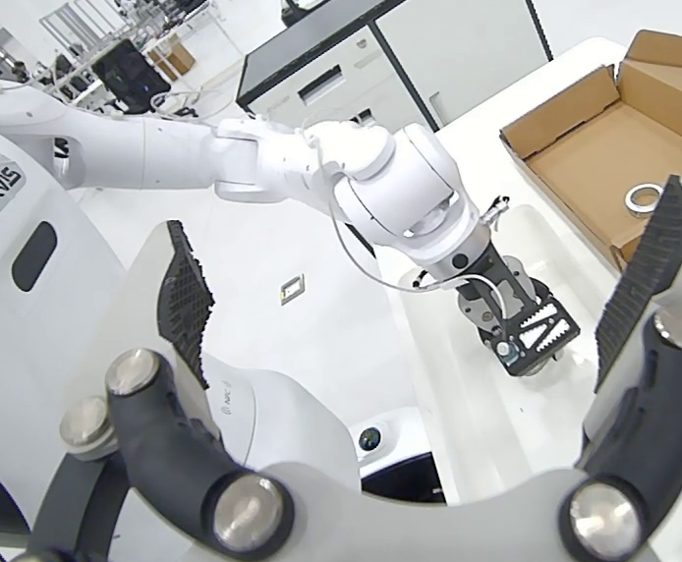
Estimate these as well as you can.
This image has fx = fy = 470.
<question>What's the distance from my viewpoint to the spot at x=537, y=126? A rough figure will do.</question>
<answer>28 in.</answer>
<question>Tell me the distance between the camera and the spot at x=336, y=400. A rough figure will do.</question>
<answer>66 in.</answer>
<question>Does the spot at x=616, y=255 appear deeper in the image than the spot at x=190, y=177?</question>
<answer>No.</answer>
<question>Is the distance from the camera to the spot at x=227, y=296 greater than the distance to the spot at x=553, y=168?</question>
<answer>Yes.</answer>
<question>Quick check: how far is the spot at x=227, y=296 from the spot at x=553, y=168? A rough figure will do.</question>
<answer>82 in.</answer>
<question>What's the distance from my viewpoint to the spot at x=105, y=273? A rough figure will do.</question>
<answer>18 in.</answer>
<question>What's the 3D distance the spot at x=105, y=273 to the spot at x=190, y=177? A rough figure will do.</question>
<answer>6 in.</answer>
